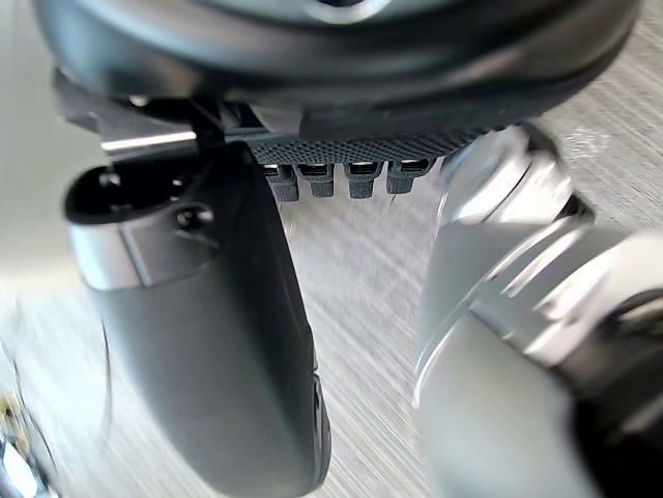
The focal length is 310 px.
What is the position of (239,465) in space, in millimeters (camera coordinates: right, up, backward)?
(-20, -44, -65)

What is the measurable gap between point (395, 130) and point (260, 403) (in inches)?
2.35

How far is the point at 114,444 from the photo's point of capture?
1.116 metres

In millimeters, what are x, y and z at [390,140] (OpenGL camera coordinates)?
(14, 29, -81)

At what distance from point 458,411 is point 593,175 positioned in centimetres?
59.6

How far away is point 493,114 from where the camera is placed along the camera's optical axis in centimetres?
5.8

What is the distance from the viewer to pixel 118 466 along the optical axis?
113.0 centimetres

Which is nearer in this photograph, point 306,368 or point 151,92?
point 151,92

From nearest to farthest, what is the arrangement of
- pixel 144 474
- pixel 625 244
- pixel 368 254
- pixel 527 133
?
pixel 625 244 → pixel 527 133 → pixel 368 254 → pixel 144 474

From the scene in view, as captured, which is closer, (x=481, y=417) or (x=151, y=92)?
(x=151, y=92)

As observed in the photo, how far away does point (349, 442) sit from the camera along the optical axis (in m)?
0.758

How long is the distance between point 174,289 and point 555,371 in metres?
0.085

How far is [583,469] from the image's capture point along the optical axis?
61mm

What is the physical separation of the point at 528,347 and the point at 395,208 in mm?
559

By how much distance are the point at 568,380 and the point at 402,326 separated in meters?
0.608

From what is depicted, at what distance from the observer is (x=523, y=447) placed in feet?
0.234

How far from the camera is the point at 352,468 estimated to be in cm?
76.7

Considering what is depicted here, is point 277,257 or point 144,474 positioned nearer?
point 277,257

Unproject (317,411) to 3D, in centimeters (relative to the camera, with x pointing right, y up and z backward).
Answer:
(-0.5, -4.1, -8.2)

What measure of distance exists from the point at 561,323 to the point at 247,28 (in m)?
0.094

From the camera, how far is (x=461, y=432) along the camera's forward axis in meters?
0.084

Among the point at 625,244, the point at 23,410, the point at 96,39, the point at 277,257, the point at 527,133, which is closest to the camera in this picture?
the point at 96,39

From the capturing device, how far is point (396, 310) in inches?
26.03
